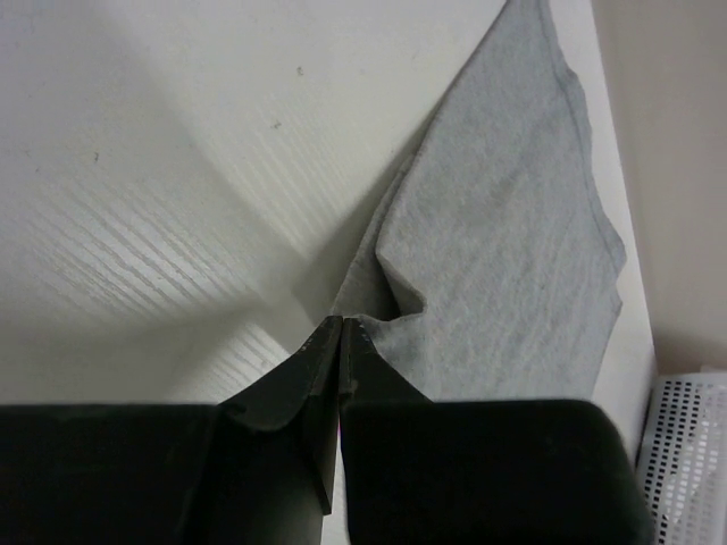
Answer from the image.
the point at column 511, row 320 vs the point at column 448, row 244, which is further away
My answer is the point at column 511, row 320.

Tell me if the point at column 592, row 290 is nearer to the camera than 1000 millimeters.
yes

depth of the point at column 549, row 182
It's about 342 millimeters away.

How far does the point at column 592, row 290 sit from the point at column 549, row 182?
I get 151 millimeters.

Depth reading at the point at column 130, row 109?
123 millimeters, roughly.

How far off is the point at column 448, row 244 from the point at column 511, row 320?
My estimate is 99 millimeters.

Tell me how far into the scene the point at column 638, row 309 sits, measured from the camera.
Approximately 606 millimeters.

